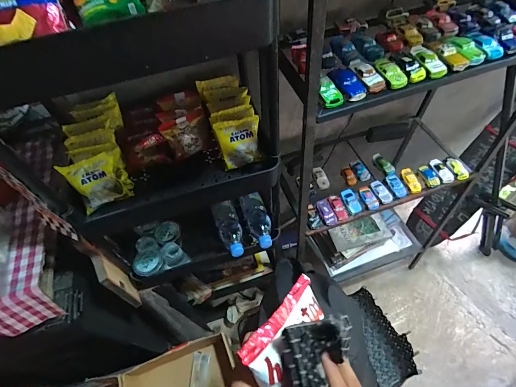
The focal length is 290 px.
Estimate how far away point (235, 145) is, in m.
0.599
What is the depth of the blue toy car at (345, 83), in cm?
53.2
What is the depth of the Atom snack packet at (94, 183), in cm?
56.8
